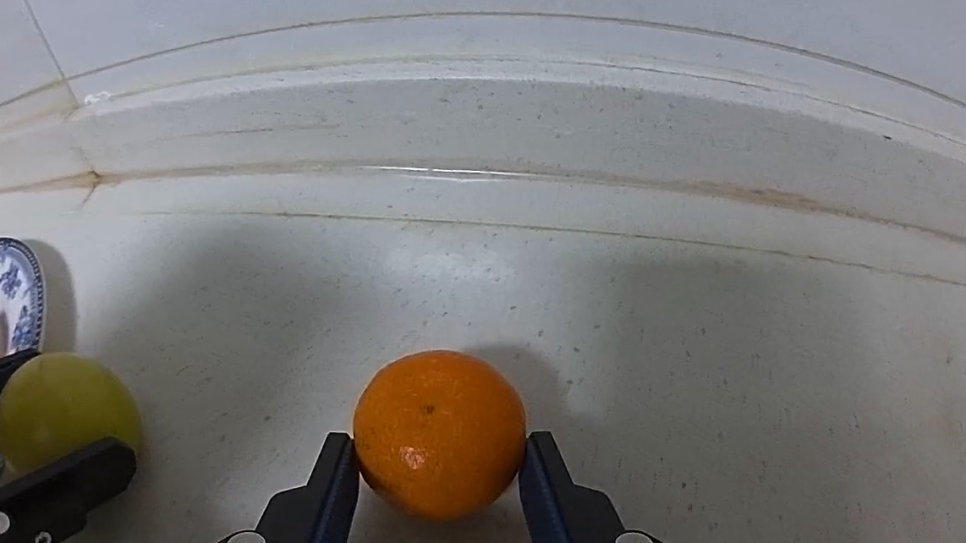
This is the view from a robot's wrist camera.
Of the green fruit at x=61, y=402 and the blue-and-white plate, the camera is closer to the green fruit.
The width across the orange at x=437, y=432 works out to 0.037 meters.
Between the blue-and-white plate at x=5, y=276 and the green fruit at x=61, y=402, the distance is 0.154 meters.
